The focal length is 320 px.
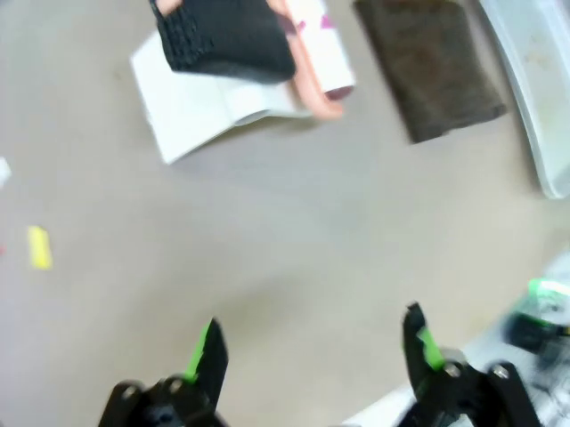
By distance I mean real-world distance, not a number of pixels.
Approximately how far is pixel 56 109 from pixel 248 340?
0.268m

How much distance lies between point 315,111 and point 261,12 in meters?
0.086

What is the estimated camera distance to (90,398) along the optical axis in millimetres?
234

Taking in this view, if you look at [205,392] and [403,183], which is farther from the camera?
[403,183]

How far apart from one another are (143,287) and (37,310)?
0.361ft

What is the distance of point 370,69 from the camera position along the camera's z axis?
29.2 cm

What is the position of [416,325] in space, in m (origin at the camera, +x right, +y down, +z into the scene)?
(0.050, 0.041, 0.112)

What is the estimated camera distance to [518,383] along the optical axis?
0.069 meters

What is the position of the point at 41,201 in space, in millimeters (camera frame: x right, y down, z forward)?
(-208, -14, 222)

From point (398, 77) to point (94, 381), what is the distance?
41.4 cm

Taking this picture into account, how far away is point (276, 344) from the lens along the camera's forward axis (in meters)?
0.282

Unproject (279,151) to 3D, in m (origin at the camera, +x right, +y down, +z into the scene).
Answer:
(-0.005, -0.057, 0.273)

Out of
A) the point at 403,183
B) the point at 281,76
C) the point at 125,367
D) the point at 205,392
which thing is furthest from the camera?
the point at 403,183

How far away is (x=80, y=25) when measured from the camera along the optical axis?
220mm

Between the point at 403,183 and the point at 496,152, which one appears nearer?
the point at 403,183

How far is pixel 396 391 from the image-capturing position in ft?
1.065

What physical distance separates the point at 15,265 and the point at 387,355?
38.0cm

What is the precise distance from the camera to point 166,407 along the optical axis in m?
0.082

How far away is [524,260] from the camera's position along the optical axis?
0.373 m

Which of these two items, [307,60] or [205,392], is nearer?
[205,392]

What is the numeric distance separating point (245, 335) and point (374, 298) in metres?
0.130

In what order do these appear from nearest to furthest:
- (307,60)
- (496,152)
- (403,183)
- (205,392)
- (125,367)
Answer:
(205,392), (307,60), (125,367), (403,183), (496,152)

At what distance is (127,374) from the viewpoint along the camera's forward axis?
245mm
